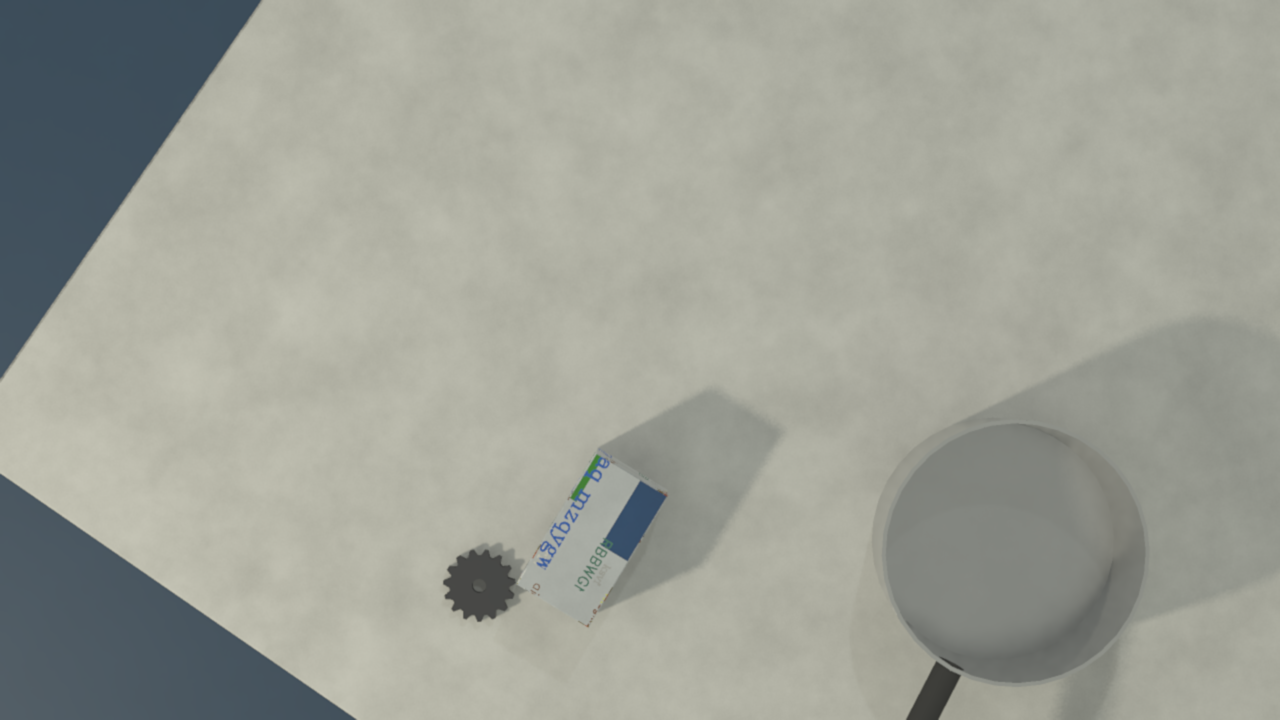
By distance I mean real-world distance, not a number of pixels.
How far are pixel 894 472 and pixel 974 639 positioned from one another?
0.147 metres

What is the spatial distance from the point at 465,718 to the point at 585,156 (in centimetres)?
45.4

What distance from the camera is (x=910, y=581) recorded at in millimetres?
2023

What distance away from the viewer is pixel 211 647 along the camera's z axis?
266.4cm

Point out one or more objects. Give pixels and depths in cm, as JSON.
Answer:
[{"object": "gear", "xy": [475, 598], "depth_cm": 201.7}]

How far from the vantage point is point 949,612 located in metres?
2.023

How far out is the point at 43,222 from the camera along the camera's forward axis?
2657 millimetres

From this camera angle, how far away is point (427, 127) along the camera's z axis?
6.633 ft

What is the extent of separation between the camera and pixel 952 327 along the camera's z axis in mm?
2024

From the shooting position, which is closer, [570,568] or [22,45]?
[570,568]

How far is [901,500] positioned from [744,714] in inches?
8.27

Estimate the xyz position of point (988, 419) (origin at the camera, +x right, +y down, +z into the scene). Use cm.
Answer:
(27.0, 4.6, 198.3)

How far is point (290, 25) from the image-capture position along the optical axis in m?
2.020

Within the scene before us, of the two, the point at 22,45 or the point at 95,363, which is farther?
the point at 22,45

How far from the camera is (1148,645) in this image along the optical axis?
2.028m

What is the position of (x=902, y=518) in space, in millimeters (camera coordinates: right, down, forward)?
(207, 125, 2022)

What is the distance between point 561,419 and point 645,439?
0.068m
